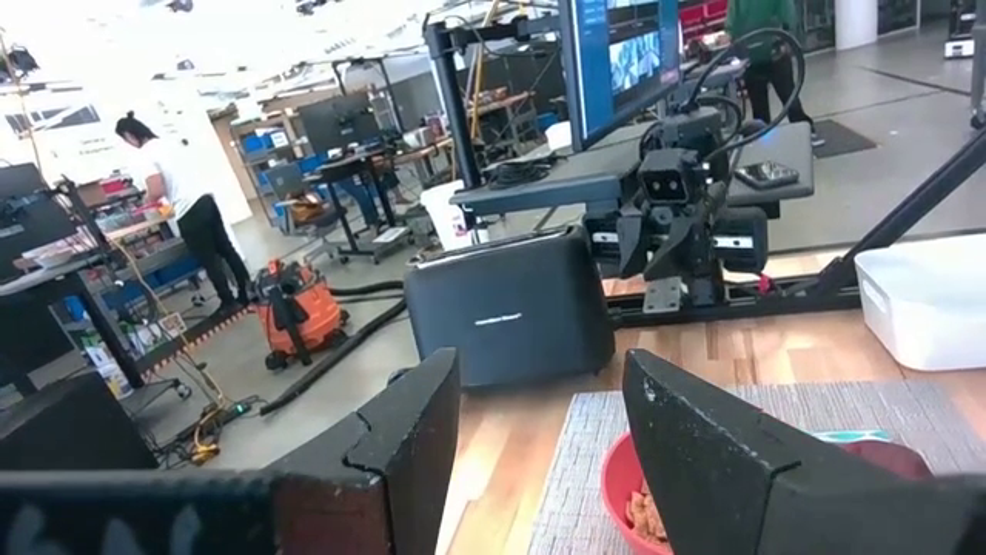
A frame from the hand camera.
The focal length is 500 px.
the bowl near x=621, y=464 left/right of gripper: Right.
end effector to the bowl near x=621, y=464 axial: 9.4 inches.
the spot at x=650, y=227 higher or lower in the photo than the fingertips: Higher.
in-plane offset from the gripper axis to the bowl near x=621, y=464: Right 3.6 inches and down 8.9 inches.
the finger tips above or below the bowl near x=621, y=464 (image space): Above.
